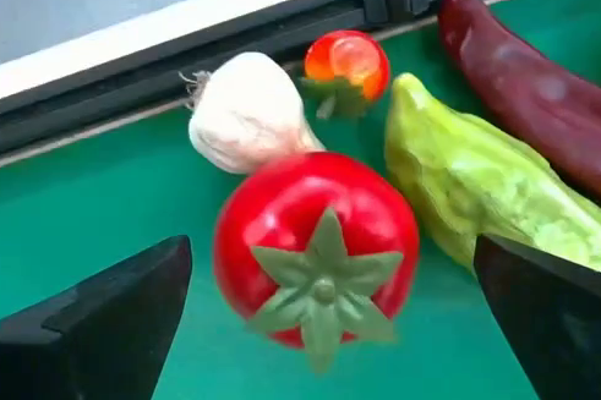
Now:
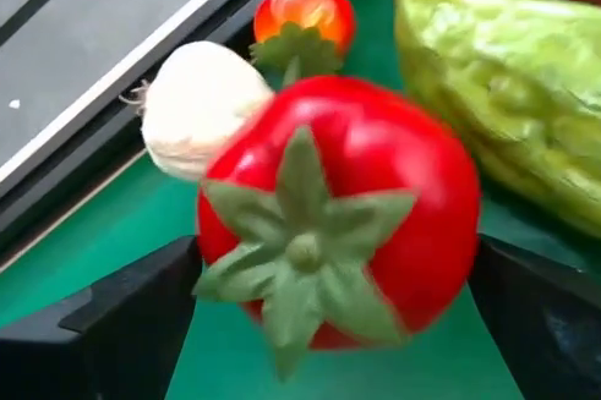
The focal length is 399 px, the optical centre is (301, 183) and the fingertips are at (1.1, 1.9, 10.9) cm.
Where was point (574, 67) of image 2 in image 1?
[503, 197]
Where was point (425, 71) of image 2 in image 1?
[406, 168]
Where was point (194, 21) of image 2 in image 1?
[251, 20]
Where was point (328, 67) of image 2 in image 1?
[354, 114]
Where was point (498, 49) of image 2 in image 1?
[460, 171]
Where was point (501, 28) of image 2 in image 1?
[464, 156]
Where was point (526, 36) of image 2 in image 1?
[479, 166]
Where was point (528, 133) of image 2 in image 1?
[466, 230]
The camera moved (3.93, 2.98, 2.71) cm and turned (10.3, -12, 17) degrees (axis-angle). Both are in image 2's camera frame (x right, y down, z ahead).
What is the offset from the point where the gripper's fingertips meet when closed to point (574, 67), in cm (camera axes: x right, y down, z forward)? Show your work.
In image 1: (503, 197)
Lens distortion: small
With the camera's turn undone = (503, 197) rotated by (-10.3, 12, -17) degrees = (630, 193)
Parallax in y = 193 - 67 = 126 px
Pixels from centre = 193 - 183 = 10 px
Depth = (focal length * move down - pixels from centre * move ahead) / parallax = (399 * 2.98 - 10 * 2.71) / 126 = (1189.02 - 27.1) / 126 = 1161.92 / 126 = 9.2 cm
Right of the camera = (x - centre x) * depth / focal length = (574 - 301) * 9.2 / 399 = 6.3 cm
Down from the camera = (y - centre y) * depth / focal length = (67 - 183) * 9.2 / 399 = -2.7 cm
Offset = (right, down, depth) - fingertips = (6.3, -2.7, 9.2) - (1.1, 1.9, 10.9) = (5.2, -4.6, -1.7) cm
If I closed now, would that point be between the fingertips? no
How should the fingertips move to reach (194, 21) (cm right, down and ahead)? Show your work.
In image 1: (251, 20)
Lens distortion: small
With the camera's turn undone = (251, 20) rotated by (-10.3, 12, -17) degrees = (302, 108)
Parallax in x = 302 - 194 = 108 px
Pixels from centre = 302 - 301 = 1 px
Depth = (focal length * move right - pixels from centre * move ahead) / parallax = (399 * 3.93 - 1 * 2.71) / 108 = (1568.07 - 2.71) / 108 = 1565.36 / 108 = 14.5 cm
Right of the camera = (x - centre x) * depth / focal length = (194 - 301) * 14.5 / 399 = -3.9 cm
Down from the camera = (y - centre y) * depth / focal length = (21 - 183) * 14.5 / 399 = -5.9 cm
Offset = (right, down, depth) - fingertips = (-3.9, -5.9, 14.5) - (1.1, 1.9, 10.9) = (-5.0, -7.8, 3.6) cm
If I closed now, would that point be between the fingertips? no
